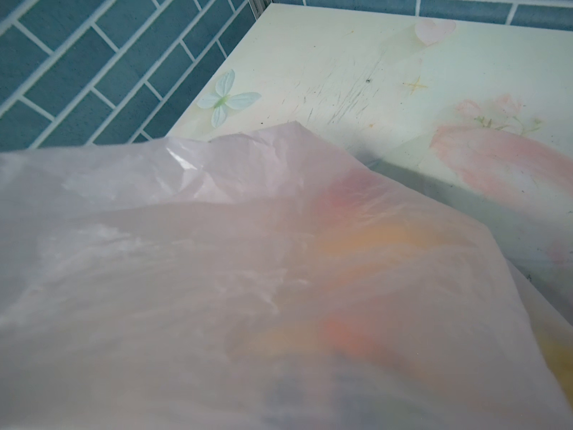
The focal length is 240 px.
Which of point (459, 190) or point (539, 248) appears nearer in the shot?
point (539, 248)

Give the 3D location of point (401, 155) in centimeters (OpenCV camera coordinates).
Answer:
(13.3, -6.3, 26.6)

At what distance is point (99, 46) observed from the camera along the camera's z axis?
377 mm

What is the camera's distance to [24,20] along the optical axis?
323 millimetres

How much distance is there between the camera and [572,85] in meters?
0.23

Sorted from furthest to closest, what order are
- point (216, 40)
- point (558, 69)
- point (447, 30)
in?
point (216, 40), point (447, 30), point (558, 69)

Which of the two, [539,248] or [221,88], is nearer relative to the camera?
[539,248]

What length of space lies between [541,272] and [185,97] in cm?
56.3

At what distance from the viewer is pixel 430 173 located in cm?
24.6

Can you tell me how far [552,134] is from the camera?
21.8cm

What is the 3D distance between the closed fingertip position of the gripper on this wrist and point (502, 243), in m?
0.22

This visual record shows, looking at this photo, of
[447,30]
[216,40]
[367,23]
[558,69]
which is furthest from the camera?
[216,40]

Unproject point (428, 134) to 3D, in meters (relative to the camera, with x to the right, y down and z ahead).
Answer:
(0.164, -0.086, 0.265)

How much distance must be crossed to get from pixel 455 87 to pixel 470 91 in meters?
0.02

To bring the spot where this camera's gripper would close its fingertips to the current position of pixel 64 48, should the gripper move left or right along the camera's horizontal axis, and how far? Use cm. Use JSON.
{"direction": "left", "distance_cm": 29.0}

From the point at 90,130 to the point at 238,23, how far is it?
1.091ft

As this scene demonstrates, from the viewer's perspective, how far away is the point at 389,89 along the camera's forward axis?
309mm

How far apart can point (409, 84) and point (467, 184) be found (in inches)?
5.92

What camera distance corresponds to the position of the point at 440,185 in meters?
0.24

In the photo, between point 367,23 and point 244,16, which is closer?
point 367,23

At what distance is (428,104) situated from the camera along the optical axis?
0.920 feet

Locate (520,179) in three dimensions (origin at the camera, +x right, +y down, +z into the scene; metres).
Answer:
(0.228, -0.033, 0.212)

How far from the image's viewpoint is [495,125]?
0.24 meters

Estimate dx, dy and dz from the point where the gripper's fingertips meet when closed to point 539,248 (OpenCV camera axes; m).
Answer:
(0.211, -0.027, 0.094)

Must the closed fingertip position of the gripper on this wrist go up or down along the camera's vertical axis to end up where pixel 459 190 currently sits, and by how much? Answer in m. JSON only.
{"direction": "up", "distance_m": 0.077}

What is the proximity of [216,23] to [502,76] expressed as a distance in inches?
18.77

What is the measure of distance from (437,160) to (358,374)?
0.22 meters
